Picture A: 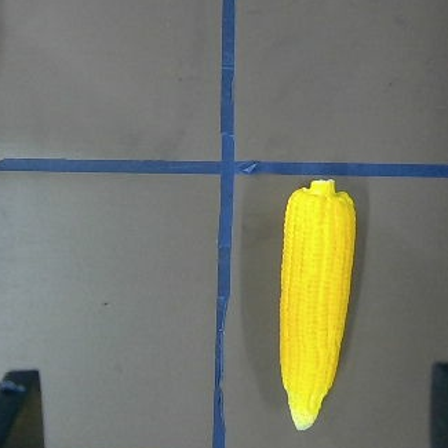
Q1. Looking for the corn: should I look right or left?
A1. Right.

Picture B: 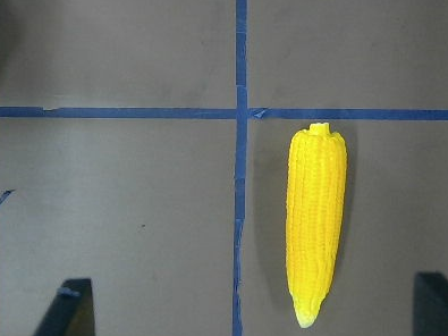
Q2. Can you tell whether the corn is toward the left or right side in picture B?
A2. Right.

